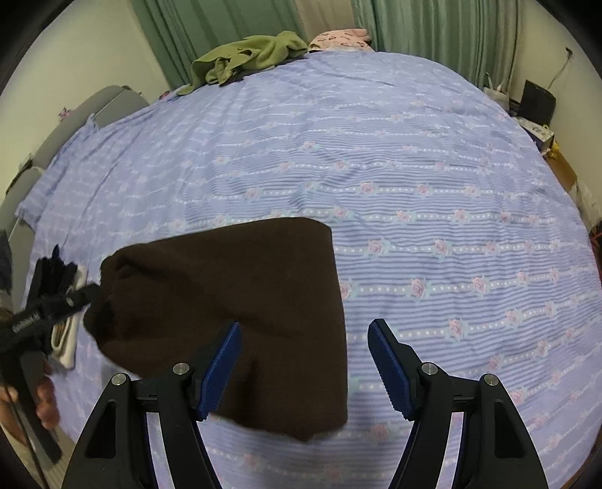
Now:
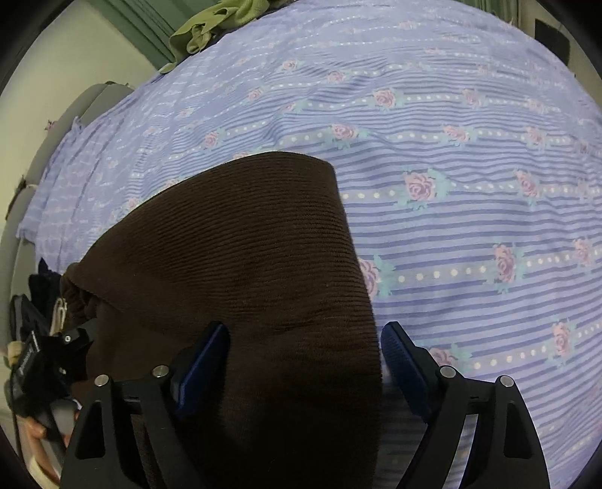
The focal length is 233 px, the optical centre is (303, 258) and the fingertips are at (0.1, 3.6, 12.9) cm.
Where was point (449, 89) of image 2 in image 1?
[409, 184]
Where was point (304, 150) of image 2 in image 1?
[316, 219]
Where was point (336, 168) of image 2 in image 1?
[332, 232]
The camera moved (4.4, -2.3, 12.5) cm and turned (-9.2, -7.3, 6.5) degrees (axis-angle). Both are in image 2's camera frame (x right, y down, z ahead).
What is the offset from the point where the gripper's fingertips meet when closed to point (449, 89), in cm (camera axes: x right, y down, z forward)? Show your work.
Same point in image 1: (409, 184)
Lens distortion: too large to triangulate
Depth by eye ≈ 13.4 cm
Right of the camera ≈ 13.0 cm
Down from the camera ≈ -15.1 cm
From the fingertips = (right, down, depth) - fingertips = (13.0, -15.1, 13.4) - (0.1, 3.6, 12.9) = (12.9, -18.7, 0.5) cm
Between the fingers? no
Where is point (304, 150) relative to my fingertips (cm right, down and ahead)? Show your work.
Same point in image 1: (316, 219)
Lens distortion: small
Corrected for the turn = (316, 219) rotated by (9.2, 7.3, -6.5) degrees = (340, 175)
Parallax in x = 340 - 304 = 36 px
Pixels from centre = 340 - 303 = 37 px
Depth = (focal length · move right - pixels from centre · move ahead) / parallax = (233 · 4.4 - 37 · 12.5) / 36 = (1025.2 - 462.5) / 36 = 562.7 / 36 = 15.6 cm
Right of the camera ≈ 0.0 cm
Down from the camera ≈ -7.9 cm
From the fingertips = (right, down, depth) - fingertips = (0.0, -7.9, 15.6) - (0.1, 3.6, 12.9) = (-0.1, -11.5, 2.7) cm
Between the fingers? no
